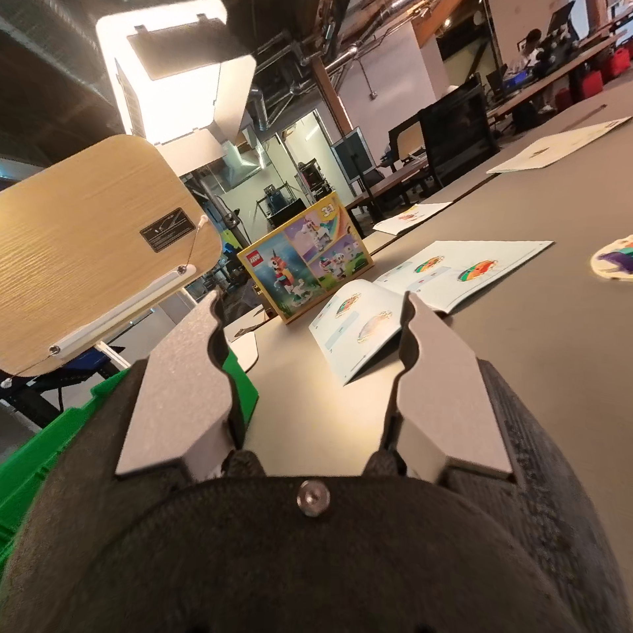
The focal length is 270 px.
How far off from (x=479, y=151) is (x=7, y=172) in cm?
434.0

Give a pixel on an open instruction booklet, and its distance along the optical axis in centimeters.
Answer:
(428,284), 31.0 centimeters

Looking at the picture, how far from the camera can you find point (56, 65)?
208.1 centimetres

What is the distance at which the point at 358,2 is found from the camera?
11.403 ft

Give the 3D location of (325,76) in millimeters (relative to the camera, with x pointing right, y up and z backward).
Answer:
(142, 3905, -4318)

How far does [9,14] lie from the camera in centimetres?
164.5

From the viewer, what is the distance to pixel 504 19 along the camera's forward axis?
4.828 m

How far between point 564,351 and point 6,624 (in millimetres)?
232

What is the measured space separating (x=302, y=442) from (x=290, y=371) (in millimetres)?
116

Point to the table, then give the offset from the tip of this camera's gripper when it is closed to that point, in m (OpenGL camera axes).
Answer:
(513, 359), offset (0.130, -0.044, -0.023)

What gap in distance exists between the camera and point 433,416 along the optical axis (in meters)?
0.070

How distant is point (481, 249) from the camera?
318 mm

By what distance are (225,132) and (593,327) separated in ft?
2.581

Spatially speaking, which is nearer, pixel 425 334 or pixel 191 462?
pixel 191 462

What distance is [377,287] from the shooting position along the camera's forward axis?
1.129 feet

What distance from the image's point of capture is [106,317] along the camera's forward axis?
361mm

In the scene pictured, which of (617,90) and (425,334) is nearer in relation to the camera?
(425,334)

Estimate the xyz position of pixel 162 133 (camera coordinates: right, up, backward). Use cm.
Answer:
(-33.3, 39.7, -57.4)

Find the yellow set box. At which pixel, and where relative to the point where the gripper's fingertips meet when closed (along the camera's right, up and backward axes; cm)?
(305,260), offset (-1.9, 7.8, -29.0)

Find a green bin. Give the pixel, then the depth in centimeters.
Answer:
[51,441], 27.7 centimeters

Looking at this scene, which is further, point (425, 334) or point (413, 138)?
point (413, 138)
